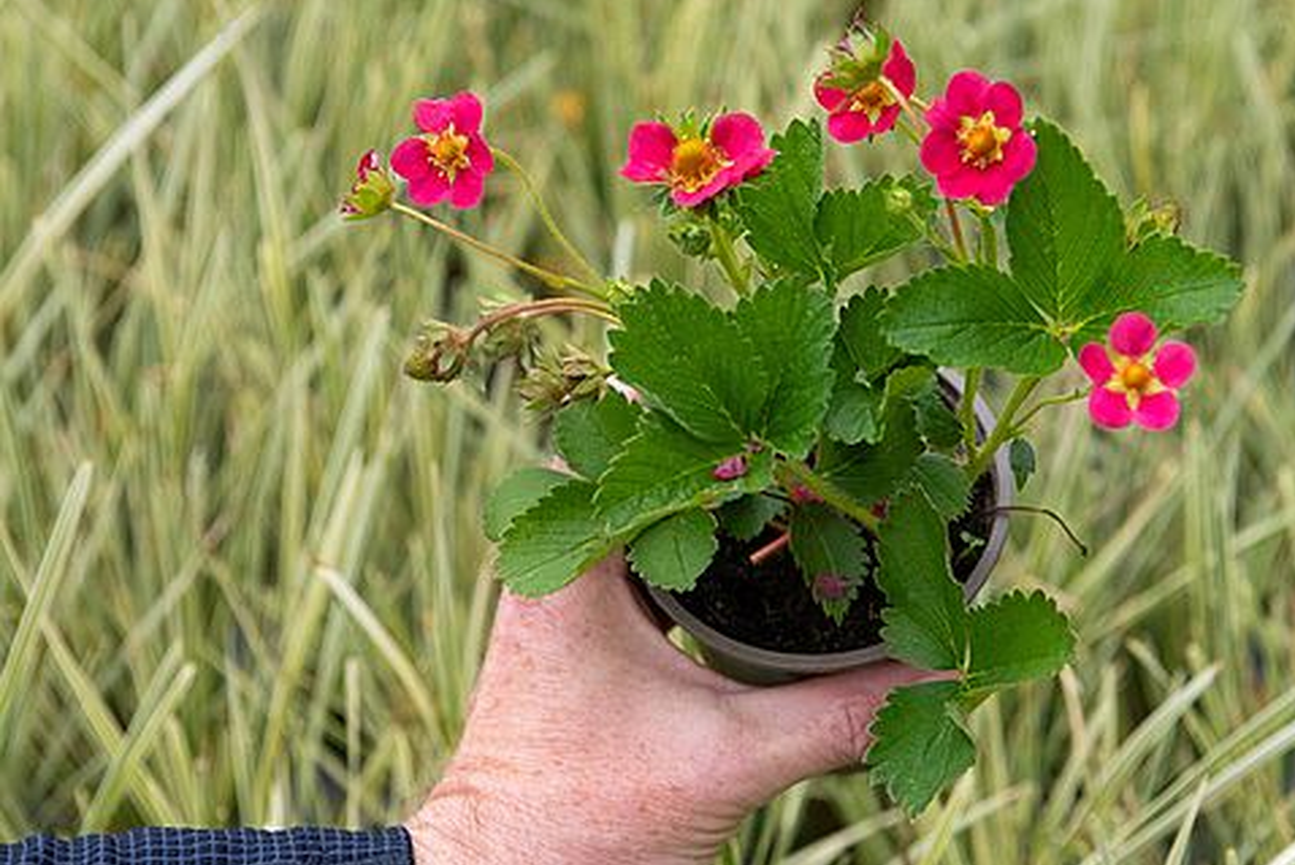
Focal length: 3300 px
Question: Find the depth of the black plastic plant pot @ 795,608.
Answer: ~81.0 cm

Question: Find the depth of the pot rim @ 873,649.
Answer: ~79.1 cm

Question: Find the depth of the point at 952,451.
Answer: ~78.3 cm

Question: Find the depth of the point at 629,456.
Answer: ~71.5 cm

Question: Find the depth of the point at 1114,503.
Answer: ~105.1 cm

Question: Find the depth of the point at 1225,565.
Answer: ~97.4 cm

